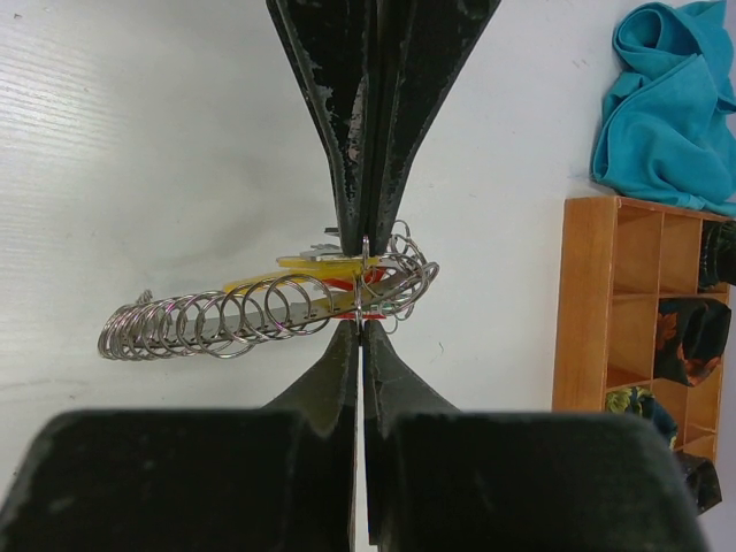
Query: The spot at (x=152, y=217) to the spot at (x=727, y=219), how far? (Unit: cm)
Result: roughly 56.7 cm
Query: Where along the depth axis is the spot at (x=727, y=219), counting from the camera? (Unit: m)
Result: The spot at (x=727, y=219) sits about 0.486 m away.
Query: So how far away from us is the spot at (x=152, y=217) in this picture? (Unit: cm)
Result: Roughly 23.5 cm from the viewpoint.
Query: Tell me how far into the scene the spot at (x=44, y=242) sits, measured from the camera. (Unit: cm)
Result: Looks like 21.1 cm.
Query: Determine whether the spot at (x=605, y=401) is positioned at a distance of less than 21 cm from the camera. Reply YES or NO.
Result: NO.
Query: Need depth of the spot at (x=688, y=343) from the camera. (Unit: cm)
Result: 43.7 cm.
